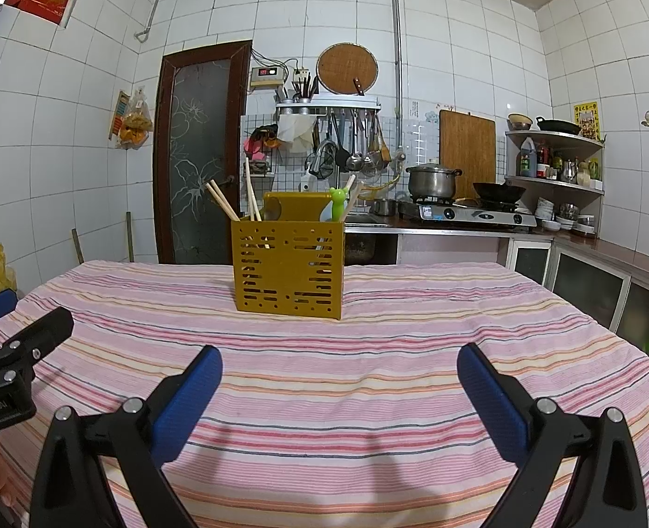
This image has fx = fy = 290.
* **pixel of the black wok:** [497, 190]
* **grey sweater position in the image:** no grey sweater in view
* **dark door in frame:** true
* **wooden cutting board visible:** true
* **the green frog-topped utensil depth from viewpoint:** 0.35 meters
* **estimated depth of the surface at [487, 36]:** 1.36 meters
